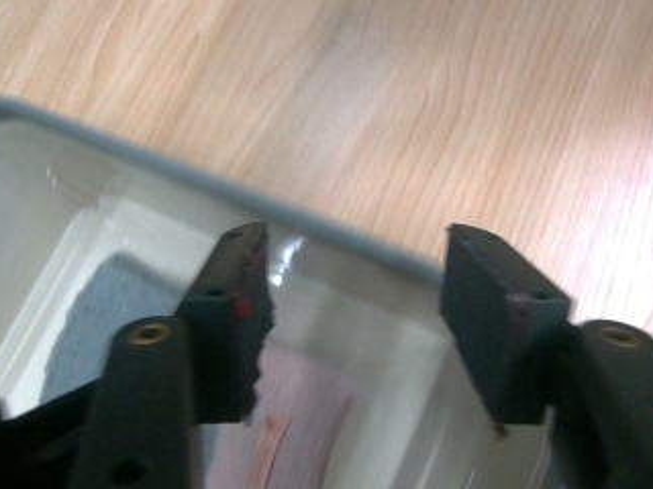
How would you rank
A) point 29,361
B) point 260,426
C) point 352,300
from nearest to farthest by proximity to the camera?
1. point 260,426
2. point 352,300
3. point 29,361

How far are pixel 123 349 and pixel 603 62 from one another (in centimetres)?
26.5

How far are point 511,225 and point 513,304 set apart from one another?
0.158 m

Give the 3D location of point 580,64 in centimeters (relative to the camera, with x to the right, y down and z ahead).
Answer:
(13.3, -9.5, 23.4)

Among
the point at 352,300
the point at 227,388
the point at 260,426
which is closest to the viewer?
the point at 227,388

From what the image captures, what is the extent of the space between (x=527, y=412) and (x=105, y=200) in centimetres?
24.9

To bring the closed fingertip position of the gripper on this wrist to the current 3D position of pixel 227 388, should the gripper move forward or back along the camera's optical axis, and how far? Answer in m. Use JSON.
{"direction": "back", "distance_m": 0.033}

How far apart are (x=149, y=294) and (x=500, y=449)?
0.177 metres

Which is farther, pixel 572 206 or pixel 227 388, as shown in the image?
pixel 572 206

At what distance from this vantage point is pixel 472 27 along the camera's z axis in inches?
9.88

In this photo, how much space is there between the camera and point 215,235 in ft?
0.784

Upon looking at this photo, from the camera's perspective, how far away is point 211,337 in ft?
0.254

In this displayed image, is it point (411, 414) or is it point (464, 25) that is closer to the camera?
point (411, 414)

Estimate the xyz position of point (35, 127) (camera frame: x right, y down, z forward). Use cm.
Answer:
(-12.5, -5.0, 18.6)

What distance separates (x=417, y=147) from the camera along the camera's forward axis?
238 mm

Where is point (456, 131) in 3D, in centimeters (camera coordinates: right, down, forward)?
(6.8, -6.0, 23.6)

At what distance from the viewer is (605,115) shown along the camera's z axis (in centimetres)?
22.4

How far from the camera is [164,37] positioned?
0.953 feet

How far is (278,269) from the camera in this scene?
229 millimetres

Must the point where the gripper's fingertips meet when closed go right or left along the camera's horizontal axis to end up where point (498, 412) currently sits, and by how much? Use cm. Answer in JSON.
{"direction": "right", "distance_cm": 2.3}

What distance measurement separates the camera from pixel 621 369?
0.061m

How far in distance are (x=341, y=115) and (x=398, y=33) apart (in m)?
0.060

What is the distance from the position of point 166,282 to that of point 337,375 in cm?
9.9

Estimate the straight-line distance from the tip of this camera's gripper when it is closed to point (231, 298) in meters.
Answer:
0.044

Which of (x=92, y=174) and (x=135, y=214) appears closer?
(x=92, y=174)

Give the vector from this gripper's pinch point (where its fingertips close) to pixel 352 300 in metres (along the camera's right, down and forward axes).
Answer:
(0.005, 0.020, 0.106)

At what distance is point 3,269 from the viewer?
22.8 centimetres
